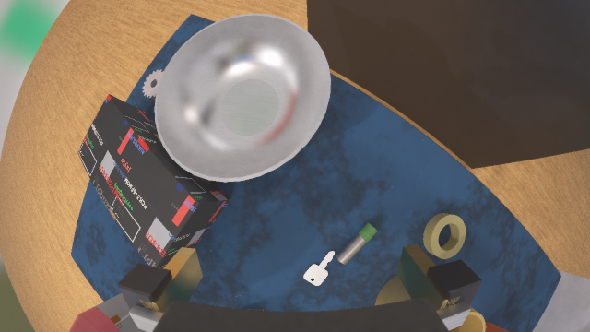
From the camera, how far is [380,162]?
0.231m

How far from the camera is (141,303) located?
6.0cm

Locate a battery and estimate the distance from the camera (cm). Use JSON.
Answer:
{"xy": [356, 243], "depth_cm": 21.1}

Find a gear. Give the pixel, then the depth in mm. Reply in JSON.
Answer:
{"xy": [151, 84], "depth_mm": 247}

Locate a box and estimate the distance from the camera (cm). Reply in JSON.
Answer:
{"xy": [147, 183], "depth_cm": 17.0}

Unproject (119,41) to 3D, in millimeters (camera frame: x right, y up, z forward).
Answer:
(-1260, 889, 1053)

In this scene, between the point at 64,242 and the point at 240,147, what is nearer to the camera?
the point at 240,147

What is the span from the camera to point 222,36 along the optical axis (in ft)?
0.700

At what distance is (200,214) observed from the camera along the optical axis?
181 mm

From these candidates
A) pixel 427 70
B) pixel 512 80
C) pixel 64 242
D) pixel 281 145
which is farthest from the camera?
pixel 64 242

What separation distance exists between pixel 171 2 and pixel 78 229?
59.98 inches

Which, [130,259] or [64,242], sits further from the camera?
[64,242]

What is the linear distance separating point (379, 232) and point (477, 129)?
69.1cm

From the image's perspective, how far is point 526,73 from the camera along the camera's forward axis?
0.899ft

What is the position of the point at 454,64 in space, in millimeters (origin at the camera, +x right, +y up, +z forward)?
(432, 275, 443)

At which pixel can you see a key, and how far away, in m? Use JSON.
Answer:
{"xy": [318, 270], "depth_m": 0.221}

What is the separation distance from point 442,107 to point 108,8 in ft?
8.590

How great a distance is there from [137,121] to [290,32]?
19.4 centimetres

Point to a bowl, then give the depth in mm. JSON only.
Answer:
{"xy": [241, 97], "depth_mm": 245}

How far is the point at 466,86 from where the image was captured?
47.8cm

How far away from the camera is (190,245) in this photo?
213mm

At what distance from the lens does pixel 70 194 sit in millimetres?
968
